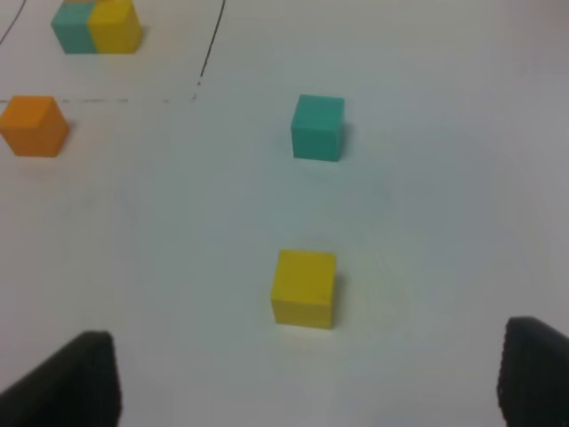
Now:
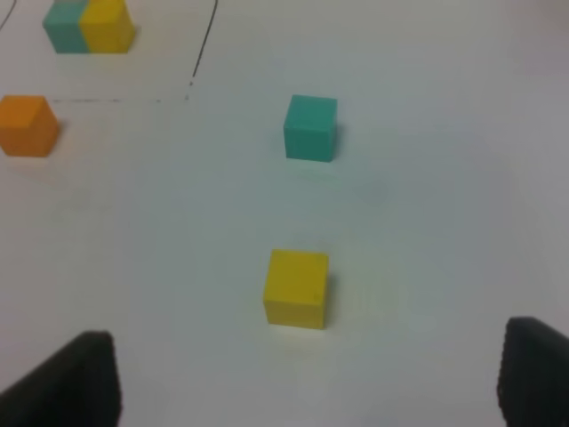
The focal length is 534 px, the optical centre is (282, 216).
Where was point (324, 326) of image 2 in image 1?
[331, 325]
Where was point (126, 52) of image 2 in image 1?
[134, 52]
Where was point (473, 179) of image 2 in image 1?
[481, 179]
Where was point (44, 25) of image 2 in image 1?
[53, 25]
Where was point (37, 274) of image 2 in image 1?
[46, 273]
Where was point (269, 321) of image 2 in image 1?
[277, 321]
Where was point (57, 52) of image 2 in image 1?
[65, 52]
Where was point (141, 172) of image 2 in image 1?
[149, 171]
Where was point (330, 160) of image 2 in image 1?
[337, 160]
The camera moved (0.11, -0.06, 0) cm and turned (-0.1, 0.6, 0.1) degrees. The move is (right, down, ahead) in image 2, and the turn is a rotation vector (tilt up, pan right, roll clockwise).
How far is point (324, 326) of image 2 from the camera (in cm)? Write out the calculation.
Match in image 1: (331, 325)
Lens distortion: small
Corrected for the turn = (331, 325) rotated by (0.1, -0.6, -0.1) degrees = (326, 324)
Parallax in x = 326 - 324 = 2 px, too small to triangulate
Depth by eye ≈ 34.2 cm
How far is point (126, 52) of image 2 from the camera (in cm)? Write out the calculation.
Match in image 1: (134, 52)
Lens distortion: small
Corrected for the turn = (134, 52) rotated by (0.1, -0.6, -0.1) degrees = (128, 51)
Parallax in x = 128 - 126 = 2 px, too small to triangulate
Depth by eye ≈ 54.0 cm
